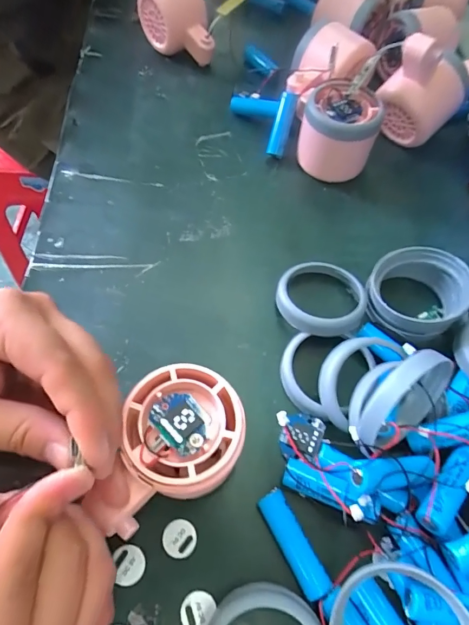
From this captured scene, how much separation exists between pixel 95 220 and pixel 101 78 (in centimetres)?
18.2

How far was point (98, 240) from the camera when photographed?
0.954 feet

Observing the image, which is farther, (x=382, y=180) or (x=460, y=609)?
(x=382, y=180)

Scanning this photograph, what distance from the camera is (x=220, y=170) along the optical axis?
32.9cm

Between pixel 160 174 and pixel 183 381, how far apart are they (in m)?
0.20

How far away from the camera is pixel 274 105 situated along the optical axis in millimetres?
341

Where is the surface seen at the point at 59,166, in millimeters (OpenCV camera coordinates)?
(-140, -117, 320)

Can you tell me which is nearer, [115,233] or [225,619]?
[225,619]

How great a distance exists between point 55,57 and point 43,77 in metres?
0.03

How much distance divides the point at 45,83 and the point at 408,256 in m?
0.55

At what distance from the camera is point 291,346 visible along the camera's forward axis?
246mm

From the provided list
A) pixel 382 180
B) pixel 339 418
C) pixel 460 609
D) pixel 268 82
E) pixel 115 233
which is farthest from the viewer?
pixel 268 82

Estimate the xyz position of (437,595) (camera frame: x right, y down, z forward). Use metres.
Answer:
(0.087, 0.121, 0.171)

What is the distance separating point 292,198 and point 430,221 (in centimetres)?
10.6

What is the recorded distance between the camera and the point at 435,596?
0.562ft

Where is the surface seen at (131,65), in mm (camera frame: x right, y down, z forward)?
(-102, -245, 397)

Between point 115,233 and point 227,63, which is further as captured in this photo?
point 227,63

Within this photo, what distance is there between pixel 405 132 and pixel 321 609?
34.6 cm

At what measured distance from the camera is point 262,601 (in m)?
0.17

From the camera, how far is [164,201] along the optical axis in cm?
30.8

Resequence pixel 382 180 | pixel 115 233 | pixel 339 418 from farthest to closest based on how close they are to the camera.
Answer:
pixel 382 180 → pixel 115 233 → pixel 339 418

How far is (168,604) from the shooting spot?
0.19 meters

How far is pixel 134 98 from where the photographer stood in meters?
0.37
